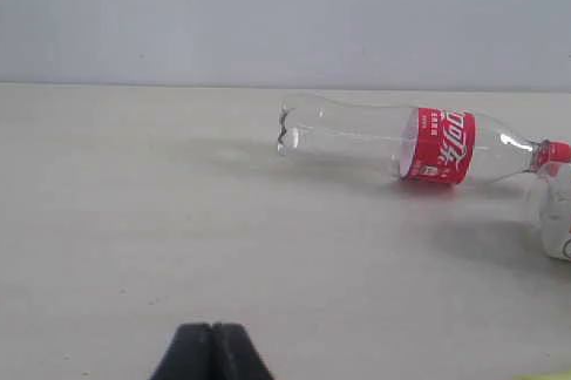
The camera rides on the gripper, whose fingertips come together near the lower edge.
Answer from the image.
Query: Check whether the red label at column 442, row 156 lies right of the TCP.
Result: Yes
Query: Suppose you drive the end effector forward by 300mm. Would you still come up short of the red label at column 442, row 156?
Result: Yes
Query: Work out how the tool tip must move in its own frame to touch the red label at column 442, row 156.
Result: Right by 190mm, then down by 52mm, then forward by 364mm
